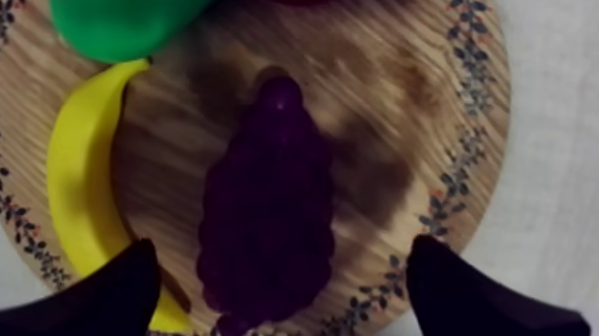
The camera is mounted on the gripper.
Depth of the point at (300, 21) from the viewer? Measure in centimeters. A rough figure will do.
Approx. 18cm
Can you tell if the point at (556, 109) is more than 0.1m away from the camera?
Yes
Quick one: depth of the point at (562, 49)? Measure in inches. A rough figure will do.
Approx. 7in
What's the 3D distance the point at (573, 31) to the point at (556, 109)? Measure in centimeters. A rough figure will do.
Approx. 5cm
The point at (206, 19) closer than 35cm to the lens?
Yes
